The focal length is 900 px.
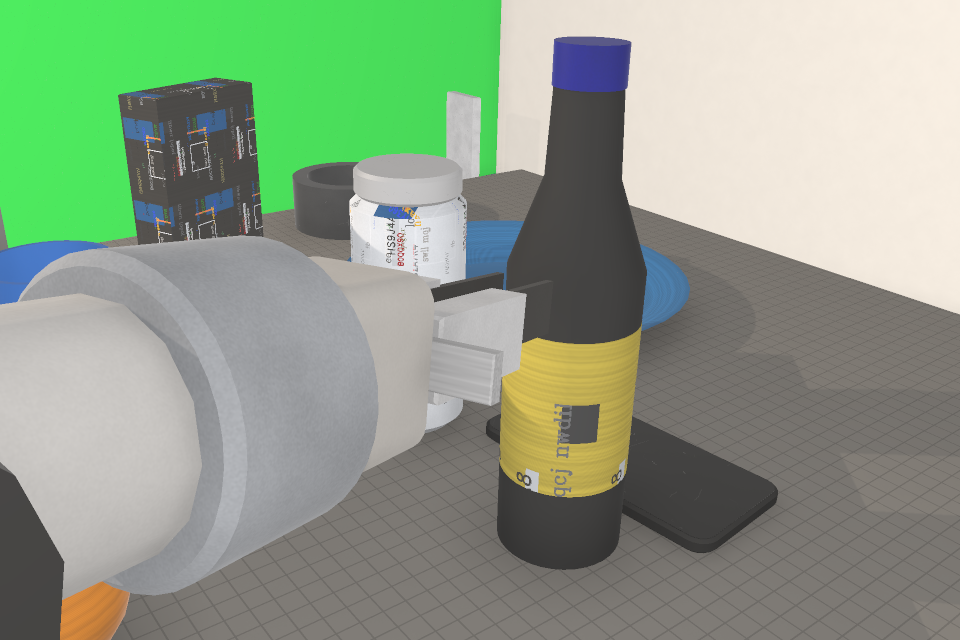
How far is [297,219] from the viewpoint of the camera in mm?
856

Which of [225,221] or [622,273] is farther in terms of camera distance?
[225,221]

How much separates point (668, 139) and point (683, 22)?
43.3cm

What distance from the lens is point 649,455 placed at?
1.617 ft

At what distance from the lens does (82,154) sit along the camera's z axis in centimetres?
302.8

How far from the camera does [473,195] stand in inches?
38.74

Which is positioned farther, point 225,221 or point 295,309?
point 225,221

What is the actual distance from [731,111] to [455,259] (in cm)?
300.1

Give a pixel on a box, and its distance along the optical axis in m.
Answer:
[192,161], 0.638 m

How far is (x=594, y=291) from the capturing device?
0.361 metres

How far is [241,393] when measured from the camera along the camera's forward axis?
0.169m

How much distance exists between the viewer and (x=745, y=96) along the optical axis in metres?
3.195

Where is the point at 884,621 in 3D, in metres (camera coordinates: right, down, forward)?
(0.175, 0.130, 0.390)

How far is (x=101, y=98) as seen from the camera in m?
3.011

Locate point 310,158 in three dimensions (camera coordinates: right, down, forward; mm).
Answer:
(-677, -645, 3611)

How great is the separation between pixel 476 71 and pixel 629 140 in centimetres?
82.4

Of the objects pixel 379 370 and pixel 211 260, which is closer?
pixel 211 260

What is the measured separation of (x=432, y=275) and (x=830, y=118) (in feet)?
9.303
